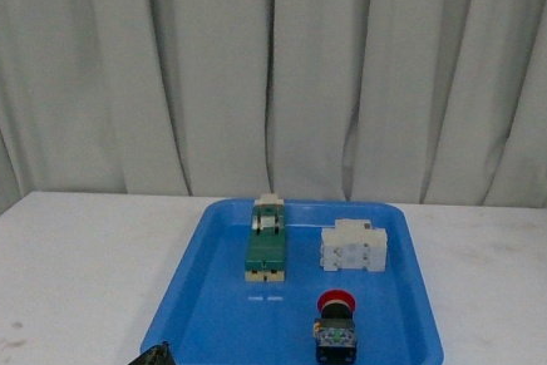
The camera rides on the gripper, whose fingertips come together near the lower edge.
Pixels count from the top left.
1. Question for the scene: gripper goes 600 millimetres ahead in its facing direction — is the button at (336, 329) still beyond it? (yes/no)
no
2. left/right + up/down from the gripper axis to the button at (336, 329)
right: 3 millimetres, down: 224 millimetres
